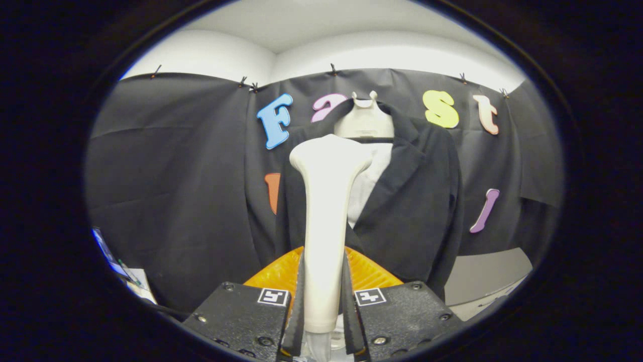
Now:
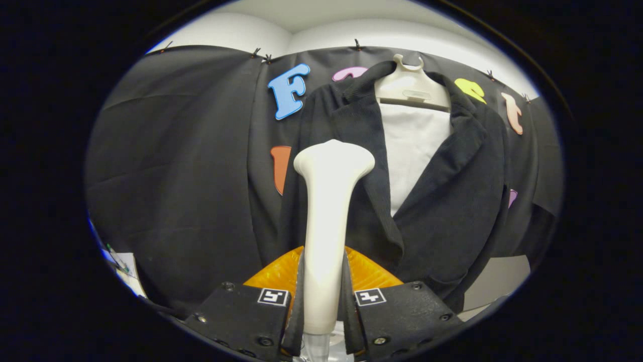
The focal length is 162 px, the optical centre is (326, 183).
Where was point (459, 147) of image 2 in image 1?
[395, 172]
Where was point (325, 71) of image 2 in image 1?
[306, 99]
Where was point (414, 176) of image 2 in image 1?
[364, 198]
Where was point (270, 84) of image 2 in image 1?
[259, 114]
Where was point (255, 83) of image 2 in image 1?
[246, 113]
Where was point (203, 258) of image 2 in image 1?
[210, 274]
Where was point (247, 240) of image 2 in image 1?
[249, 257]
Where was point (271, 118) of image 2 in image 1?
[262, 148]
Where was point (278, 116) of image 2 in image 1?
[268, 146]
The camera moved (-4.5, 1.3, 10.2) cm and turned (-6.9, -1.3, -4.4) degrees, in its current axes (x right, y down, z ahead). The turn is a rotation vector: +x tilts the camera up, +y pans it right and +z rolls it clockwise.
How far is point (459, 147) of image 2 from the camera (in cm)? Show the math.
In image 1: (395, 172)
Lens distortion: too large to triangulate
Estimated depth ≈ 15.5 cm
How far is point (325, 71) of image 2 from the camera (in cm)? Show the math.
In image 1: (306, 99)
Lens distortion: too large to triangulate
Estimated depth ≈ 61.5 cm
